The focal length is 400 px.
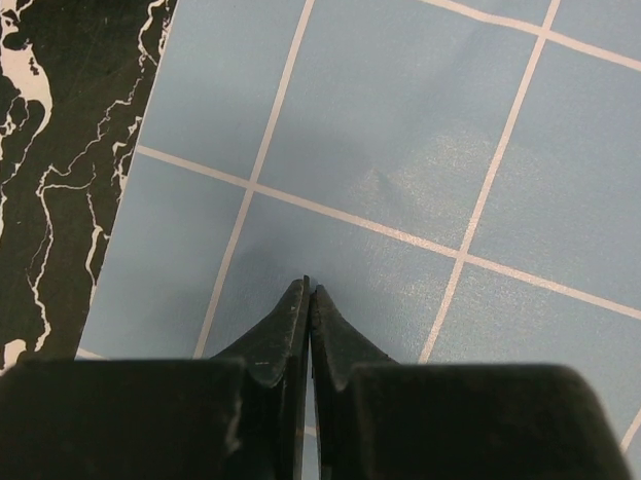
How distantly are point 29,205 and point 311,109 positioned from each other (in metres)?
0.116

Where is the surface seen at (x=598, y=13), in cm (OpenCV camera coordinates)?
(9.8, -8.0, 14.3)

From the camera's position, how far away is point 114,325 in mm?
156

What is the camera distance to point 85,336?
0.157 metres

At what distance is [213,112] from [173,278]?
6.4 centimetres

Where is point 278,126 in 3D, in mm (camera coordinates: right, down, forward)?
(-15, -41, 147)

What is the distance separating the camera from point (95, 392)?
0.106 ft

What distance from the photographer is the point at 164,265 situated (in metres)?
0.154

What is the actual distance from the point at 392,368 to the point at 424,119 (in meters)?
0.131

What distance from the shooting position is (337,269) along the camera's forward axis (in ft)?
0.506

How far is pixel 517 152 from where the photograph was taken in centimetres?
14.8

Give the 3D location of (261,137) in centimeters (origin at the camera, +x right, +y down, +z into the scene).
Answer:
(-2.1, -3.8, 14.8)

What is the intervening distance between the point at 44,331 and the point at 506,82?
0.201 metres

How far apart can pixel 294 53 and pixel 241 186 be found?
51mm

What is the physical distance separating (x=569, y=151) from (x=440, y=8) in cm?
7.0

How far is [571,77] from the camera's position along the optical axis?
146 millimetres

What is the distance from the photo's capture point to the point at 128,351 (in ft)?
0.518

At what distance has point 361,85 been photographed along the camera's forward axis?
14.7cm
